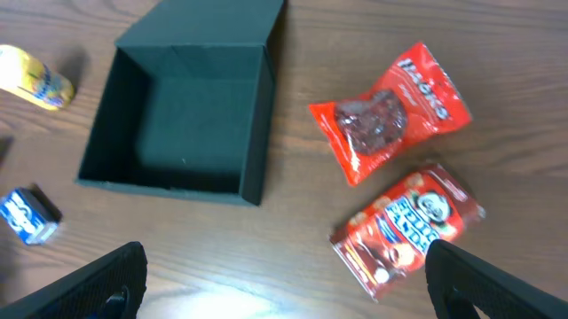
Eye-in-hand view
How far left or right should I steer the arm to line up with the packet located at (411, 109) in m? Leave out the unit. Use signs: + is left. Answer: -0.150
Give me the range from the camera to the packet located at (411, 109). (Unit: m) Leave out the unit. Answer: 0.336
